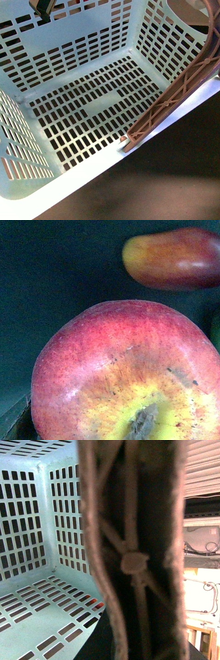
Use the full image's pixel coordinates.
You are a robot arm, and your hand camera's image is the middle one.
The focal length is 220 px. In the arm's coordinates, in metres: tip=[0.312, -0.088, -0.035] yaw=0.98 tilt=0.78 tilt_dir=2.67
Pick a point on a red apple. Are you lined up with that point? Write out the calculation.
Red apple: at (132, 392)
Going straight down, the gripper lands at: (124, 394)
Error right in the picture ≈ 0.004 m
Error up in the picture ≈ 0.000 m
Picture right, in the arm's axes = (cos(yaw), sin(yaw)) = (cos(0.98), sin(0.98)) = (0.557, 0.830)
Picture up, in the arm's axes = (-sin(yaw), cos(yaw)) = (-0.830, 0.557)
Move = error right · picture right + error up · picture up = 0.004 · (0.557, 0.830) + 0.000 · (-0.830, 0.557) = (0.002, 0.003) m
Goal = tip + move = (0.312, -0.088) + (0.002, 0.003) = (0.314, -0.085) m
Distance to move = √(0.002² + 0.003²) = 0.004 m
Lined up (within 0.02 m)? 0.004 < 0.02, so yes
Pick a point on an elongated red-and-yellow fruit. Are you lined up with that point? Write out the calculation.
Elongated red-and-yellow fruit: at (181, 258)
Going straight down, the gripper lands at: (124, 394)
Error right in the picture ≈ 0.055 m
Error up in the picture ≈ 0.138 m
Picture right, in the arm's axes = (cos(yaw), sin(yaw)) = (cos(0.98), sin(0.98)) = (0.557, 0.830)
Picture up, in the arm's axes = (-sin(yaw), cos(yaw)) = (-0.830, 0.557)
Move = error right · picture right + error up · picture up = 0.055 · (0.557, 0.830) + 0.138 · (-0.830, 0.557) = (-0.084, 0.123) m
Goal = tip + move = (0.312, -0.088) + (-0.084, 0.123) = (0.228, 0.035) m
Distance to move = √((-0.084)² + 0.123²) = 0.149 m
Lined up (within 0.02 m)? 0.149 ≥ 0.02, so no
